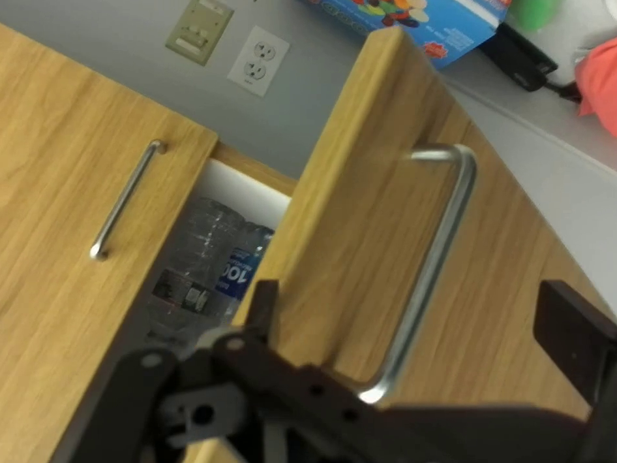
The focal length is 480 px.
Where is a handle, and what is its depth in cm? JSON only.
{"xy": [158, 145], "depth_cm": 39.2}
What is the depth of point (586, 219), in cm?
85.6
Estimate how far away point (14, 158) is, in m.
0.385
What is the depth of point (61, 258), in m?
0.375
